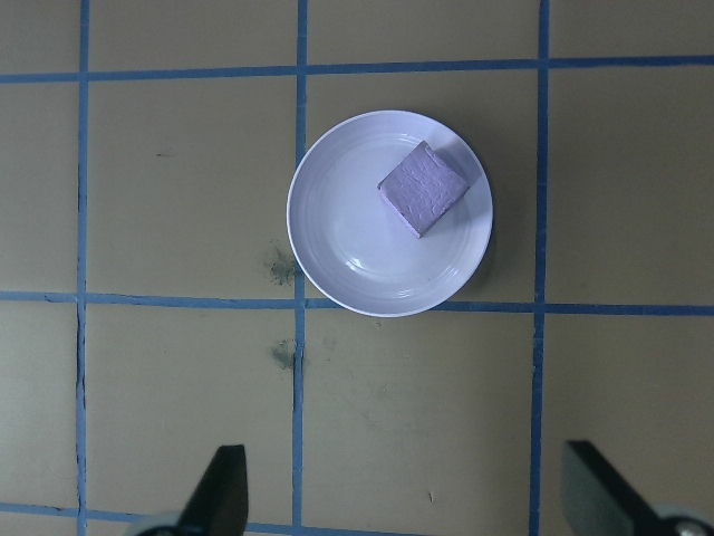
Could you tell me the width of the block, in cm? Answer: 5.9 centimeters
